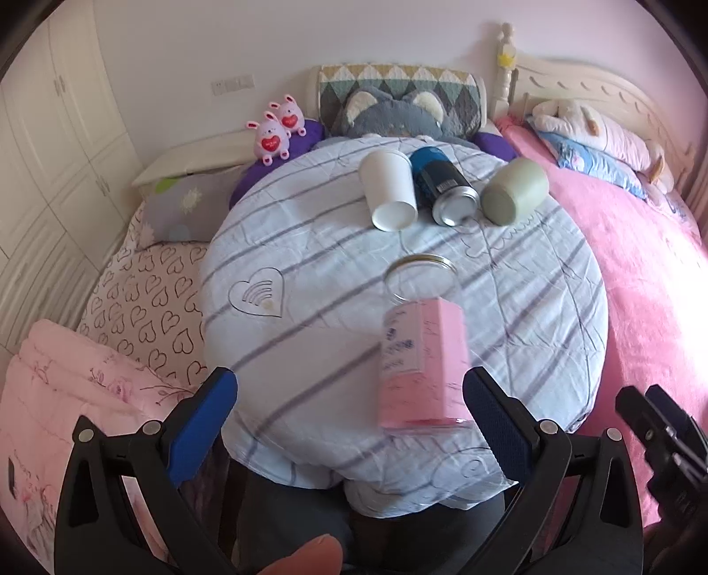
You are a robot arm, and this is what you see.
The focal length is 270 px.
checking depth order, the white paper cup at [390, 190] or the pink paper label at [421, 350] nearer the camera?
The pink paper label
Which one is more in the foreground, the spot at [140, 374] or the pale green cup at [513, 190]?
The pale green cup at [513, 190]
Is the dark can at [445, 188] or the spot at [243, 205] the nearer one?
The dark can at [445, 188]
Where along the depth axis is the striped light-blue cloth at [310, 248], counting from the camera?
31.0 centimeters
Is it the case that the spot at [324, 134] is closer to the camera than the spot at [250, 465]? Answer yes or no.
No
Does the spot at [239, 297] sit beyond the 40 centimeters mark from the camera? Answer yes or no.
No
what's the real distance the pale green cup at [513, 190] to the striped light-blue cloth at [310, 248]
26.3 centimeters
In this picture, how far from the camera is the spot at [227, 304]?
27.0 centimeters
